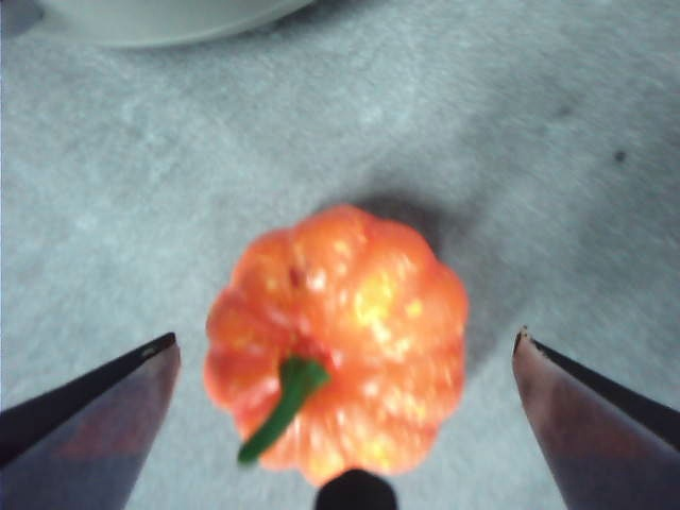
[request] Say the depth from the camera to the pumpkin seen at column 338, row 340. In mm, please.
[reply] Looks like 132mm.
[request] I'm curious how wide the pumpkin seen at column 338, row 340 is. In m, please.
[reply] About 0.074m across.
